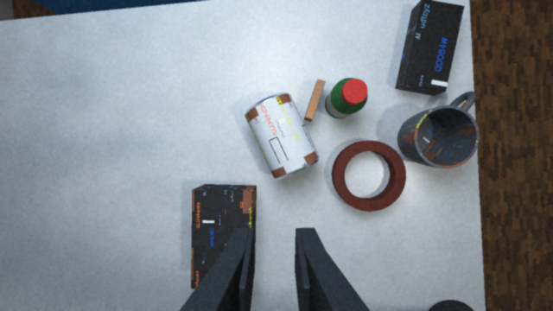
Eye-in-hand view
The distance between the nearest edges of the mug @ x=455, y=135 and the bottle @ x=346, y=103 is 7.3 centimeters.
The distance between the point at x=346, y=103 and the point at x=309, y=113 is 6.6 centimeters.
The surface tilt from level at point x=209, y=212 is 0 deg.
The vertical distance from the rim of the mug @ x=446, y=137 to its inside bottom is 6.5 centimeters.
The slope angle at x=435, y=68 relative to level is 0 deg.
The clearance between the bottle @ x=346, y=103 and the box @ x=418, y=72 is 6.5 centimeters.
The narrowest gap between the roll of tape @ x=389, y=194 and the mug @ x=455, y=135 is 0.9 centimeters.
